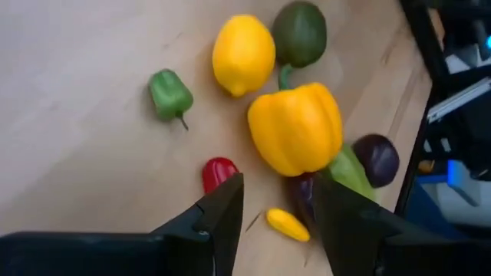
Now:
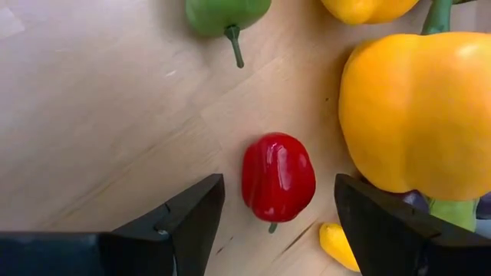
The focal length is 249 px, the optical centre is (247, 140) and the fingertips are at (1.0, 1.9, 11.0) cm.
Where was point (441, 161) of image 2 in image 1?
[293, 150]
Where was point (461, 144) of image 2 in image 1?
[298, 139]
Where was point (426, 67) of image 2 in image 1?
[275, 108]
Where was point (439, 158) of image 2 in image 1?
[292, 149]
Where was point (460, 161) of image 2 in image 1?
[301, 147]
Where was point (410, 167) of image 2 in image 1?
[289, 158]
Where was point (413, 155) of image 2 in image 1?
[286, 151]
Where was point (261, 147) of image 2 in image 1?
[208, 167]
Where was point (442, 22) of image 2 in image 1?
[284, 85]
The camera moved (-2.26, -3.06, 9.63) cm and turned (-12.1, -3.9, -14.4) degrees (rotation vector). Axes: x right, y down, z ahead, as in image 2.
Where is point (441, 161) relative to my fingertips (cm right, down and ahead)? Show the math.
Match in image 1: (293, 150)
Lens distortion: small
With the camera's turn undone = (293, 150) rotated by (12.1, 3.9, 14.4) degrees = (314, 111)
Disparity in x = 314 - 441 = -127 px
Pixels from centre = 314 - 247 = 67 px
Depth = (focal length * move right - pixels from centre * move ahead) / disparity = (249 * (-2.26) - 67 * 9.63) / (-127) = (-562.74 - 645.21) / (-127) = -1207.95 / (-127) = 9.5 cm
Right of the camera = (x - centre x) * depth / focal length = (441 - 247) * 9.5 / 249 = 7.4 cm
Down from the camera = (y - centre y) * depth / focal length = (161 - 140) * 9.5 / 249 = 0.8 cm
From the fingertips = (right, down, depth) - fingertips = (7.4, 0.8, 9.5) - (1.0, 1.9, 11.0) = (6.4, -1.1, -1.5) cm
Would the fingertips close on that exact spot? no
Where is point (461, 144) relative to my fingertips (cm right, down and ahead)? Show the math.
Match in image 1: (298, 139)
Lens distortion: small
With the camera's turn undone = (298, 139) rotated by (12.1, 3.9, 14.4) degrees = (322, 101)
Disparity in x = 322 - 461 = -139 px
Pixels from centre = 322 - 247 = 75 px
Depth = (focal length * move right - pixels from centre * move ahead) / disparity = (249 * (-2.26) - 75 * 9.63) / (-139) = (-562.74 - 722.25) / (-139) = -1284.99 / (-139) = 9.2 cm
Right of the camera = (x - centre x) * depth / focal length = (461 - 247) * 9.2 / 249 = 7.9 cm
Down from the camera = (y - centre y) * depth / focal length = (144 - 140) * 9.2 / 249 = 0.1 cm
From the fingertips = (right, down, depth) - fingertips = (7.9, 0.1, 9.2) - (1.0, 1.9, 11.0) = (6.9, -1.8, -1.8) cm
Would the fingertips close on that exact spot? no
